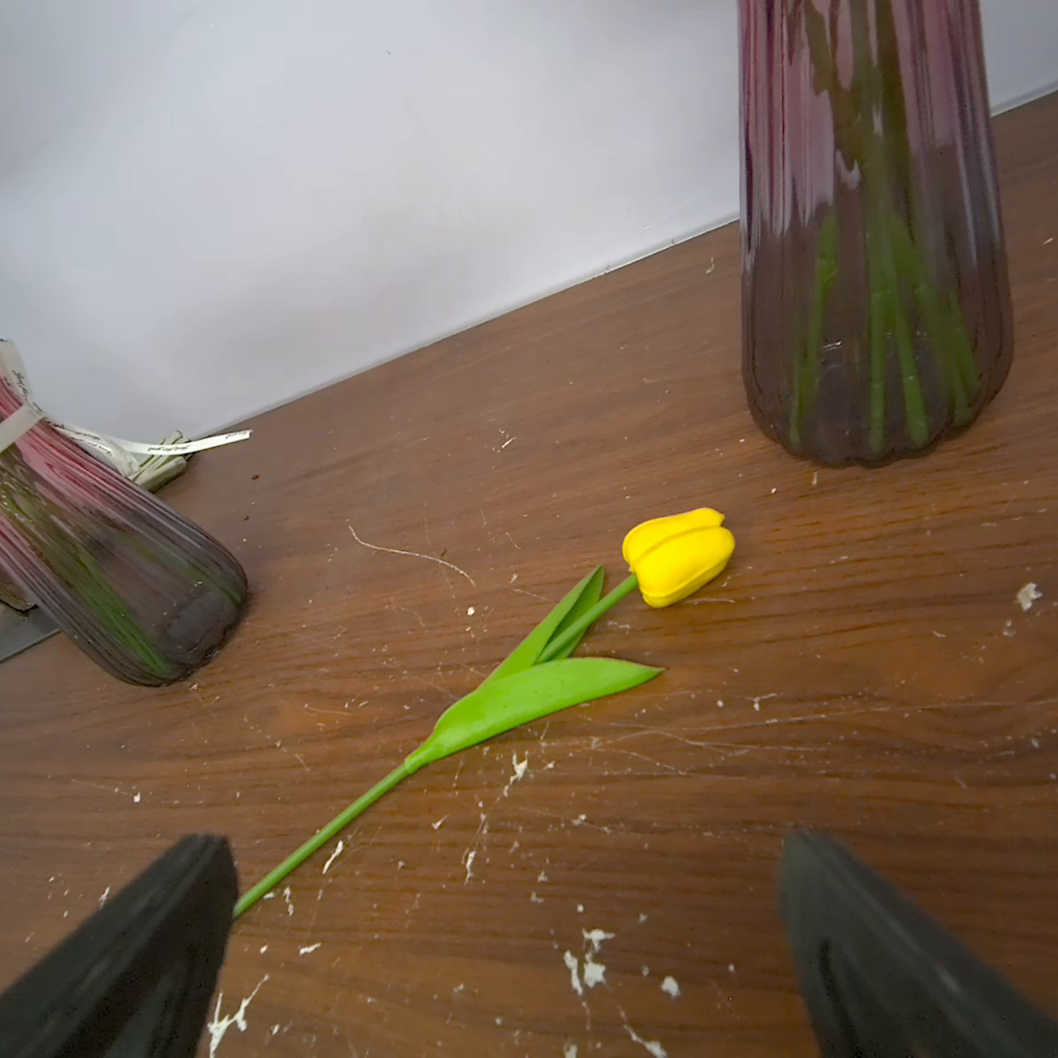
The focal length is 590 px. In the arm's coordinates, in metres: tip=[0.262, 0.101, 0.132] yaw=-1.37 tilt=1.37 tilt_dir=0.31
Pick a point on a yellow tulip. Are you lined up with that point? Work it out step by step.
Yellow tulip: at (679, 548)
Where the gripper would land, going straight down: (684, 1052)
Offset right in the image ≈ 0.044 m
Offset up in the image ≈ 0.146 m
Image right, in the arm's axes = (cos(yaw), sin(yaw)) = (cos(-1.37), sin(-1.37)) = (0.199, -0.980)
Image up, in the arm's axes = (-sin(yaw), cos(yaw)) = (0.980, 0.199)
Move = offset right * image right + offset up * image up = 0.044 * (0.199, -0.980) + 0.146 * (0.980, 0.199) = (0.152, -0.014) m
Goal = tip + move = (0.262, 0.101) + (0.152, -0.014) = (0.414, 0.087) m
Length of the move = sqrt(0.152^2 + (-0.014)^2) = 0.153 m
Lined up (within 0.02 m)? 0.153 >= 0.02, so no
